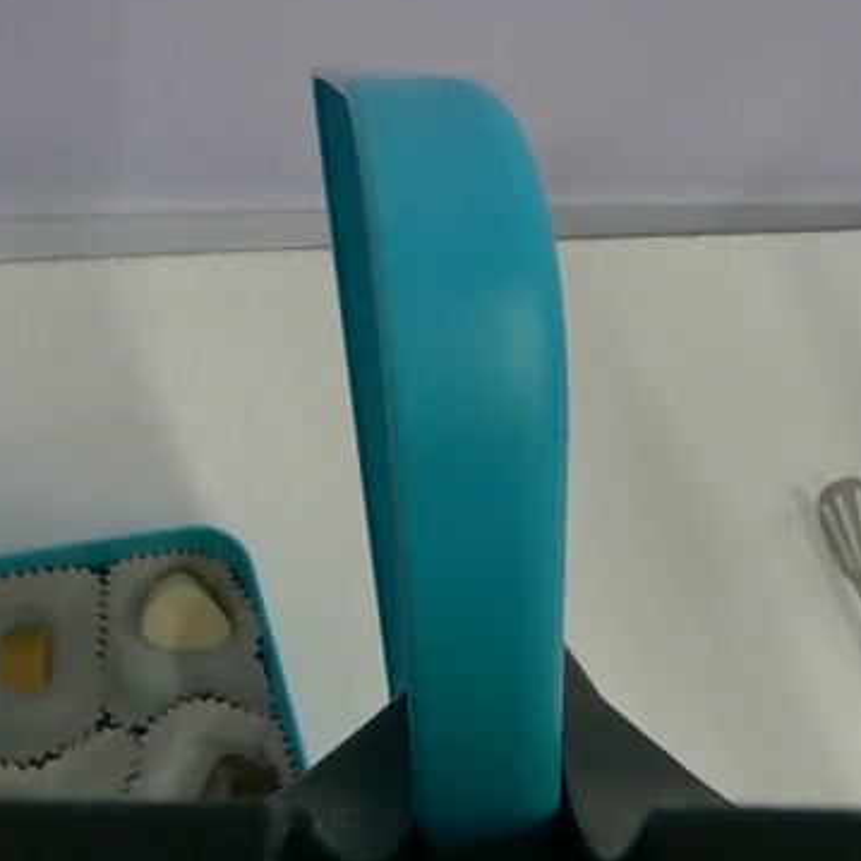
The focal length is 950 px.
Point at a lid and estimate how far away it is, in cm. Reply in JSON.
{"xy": [454, 425], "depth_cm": 6.5}
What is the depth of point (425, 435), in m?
0.065
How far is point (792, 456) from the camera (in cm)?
58.7
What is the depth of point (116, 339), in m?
0.428
